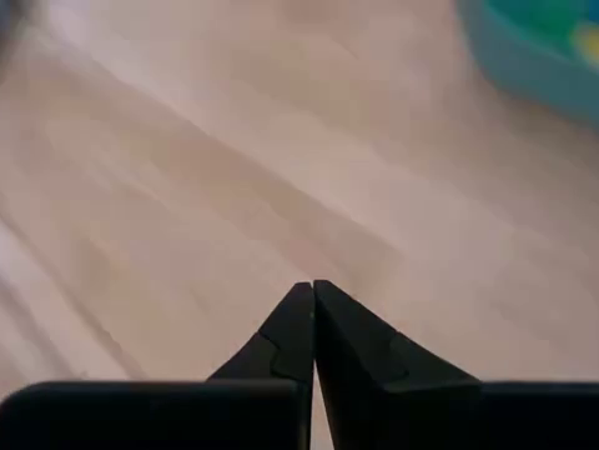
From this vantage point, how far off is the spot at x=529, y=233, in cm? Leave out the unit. 23.8
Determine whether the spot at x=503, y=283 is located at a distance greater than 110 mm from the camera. Yep.
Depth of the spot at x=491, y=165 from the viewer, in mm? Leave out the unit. 255
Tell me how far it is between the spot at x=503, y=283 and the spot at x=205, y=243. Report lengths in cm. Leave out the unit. 21.6
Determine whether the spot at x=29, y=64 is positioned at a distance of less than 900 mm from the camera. Yep.
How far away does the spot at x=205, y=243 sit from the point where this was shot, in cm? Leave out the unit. 32.9
